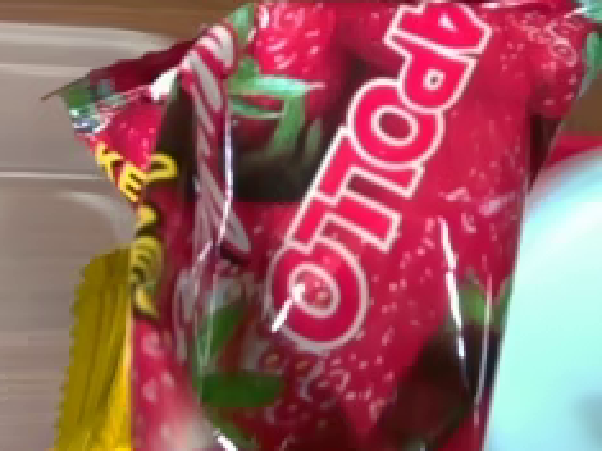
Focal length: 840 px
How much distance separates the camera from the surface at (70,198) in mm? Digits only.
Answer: 307
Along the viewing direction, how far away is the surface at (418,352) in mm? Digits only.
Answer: 74
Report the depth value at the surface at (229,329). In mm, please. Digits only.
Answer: 72
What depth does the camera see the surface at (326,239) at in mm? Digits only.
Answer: 75
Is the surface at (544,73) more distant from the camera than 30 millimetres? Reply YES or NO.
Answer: YES
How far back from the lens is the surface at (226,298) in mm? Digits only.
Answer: 73
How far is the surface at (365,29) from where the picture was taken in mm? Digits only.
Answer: 81
